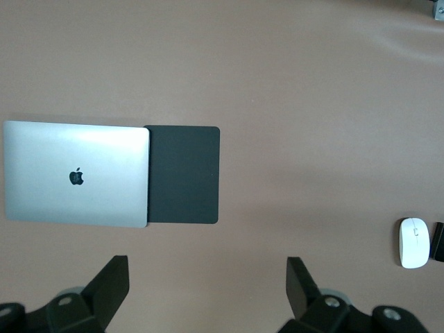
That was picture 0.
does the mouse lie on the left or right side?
Right.
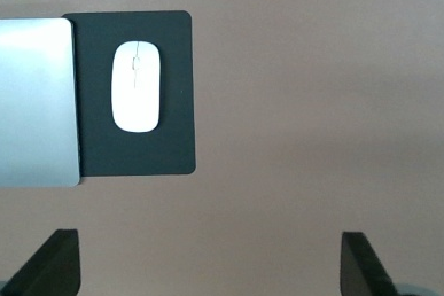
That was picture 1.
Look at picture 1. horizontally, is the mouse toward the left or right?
Left.
